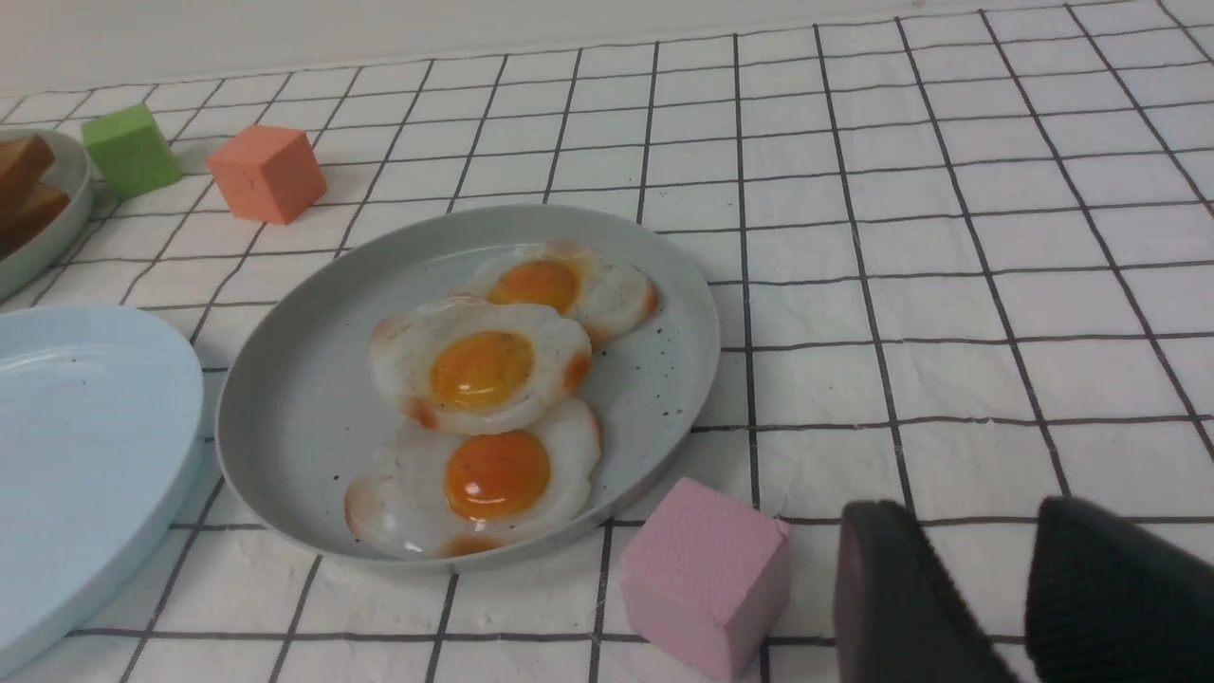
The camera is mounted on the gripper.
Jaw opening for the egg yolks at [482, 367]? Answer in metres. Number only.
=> 0.040
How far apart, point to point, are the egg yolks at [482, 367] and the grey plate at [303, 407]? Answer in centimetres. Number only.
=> 7.7
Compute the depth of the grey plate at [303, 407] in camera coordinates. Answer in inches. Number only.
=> 13.3
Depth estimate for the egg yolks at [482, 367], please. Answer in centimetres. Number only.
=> 31.8
